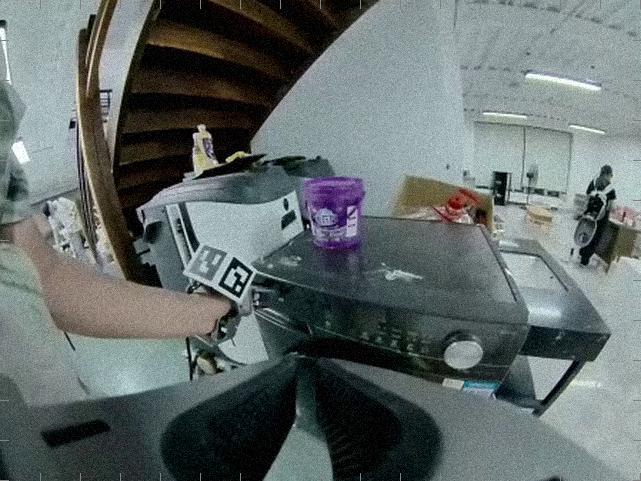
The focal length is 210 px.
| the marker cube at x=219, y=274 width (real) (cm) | 5.9 |
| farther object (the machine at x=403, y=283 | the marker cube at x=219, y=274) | machine |
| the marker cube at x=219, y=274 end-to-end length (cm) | 10.0 |
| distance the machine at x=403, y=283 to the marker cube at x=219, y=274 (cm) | 33.9 |
